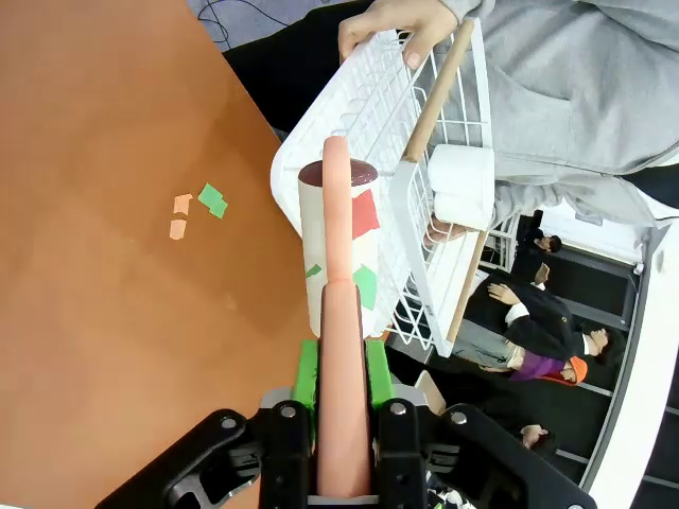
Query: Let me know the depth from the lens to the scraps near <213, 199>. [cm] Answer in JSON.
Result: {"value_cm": 44.7}
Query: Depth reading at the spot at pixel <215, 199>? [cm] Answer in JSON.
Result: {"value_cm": 44.9}
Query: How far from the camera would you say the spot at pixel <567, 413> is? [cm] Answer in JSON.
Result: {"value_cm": 410.7}
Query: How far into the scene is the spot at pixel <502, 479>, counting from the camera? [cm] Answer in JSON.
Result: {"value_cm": 8.0}
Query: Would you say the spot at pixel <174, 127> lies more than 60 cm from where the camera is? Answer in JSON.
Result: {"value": false}
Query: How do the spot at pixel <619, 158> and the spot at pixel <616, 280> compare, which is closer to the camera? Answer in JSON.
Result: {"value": "spot at pixel <619, 158>"}
